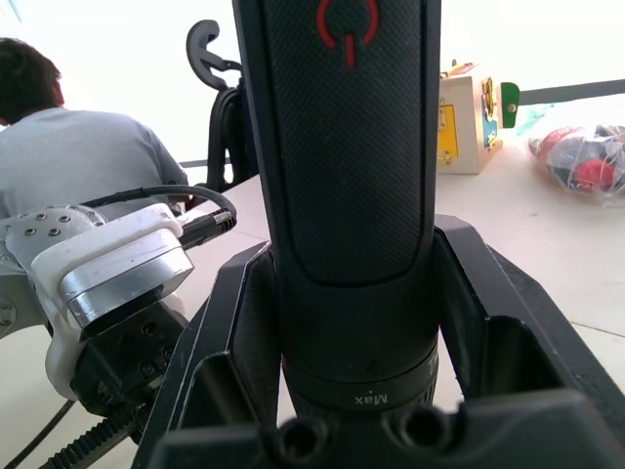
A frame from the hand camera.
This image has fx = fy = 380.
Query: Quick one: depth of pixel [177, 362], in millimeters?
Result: 61 mm
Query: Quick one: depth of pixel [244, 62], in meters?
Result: 0.062 m
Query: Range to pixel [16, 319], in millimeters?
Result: 189 mm
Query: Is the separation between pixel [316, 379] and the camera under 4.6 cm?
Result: no
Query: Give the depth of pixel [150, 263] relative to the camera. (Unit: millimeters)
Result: 128 mm
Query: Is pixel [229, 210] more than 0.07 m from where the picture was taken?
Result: yes
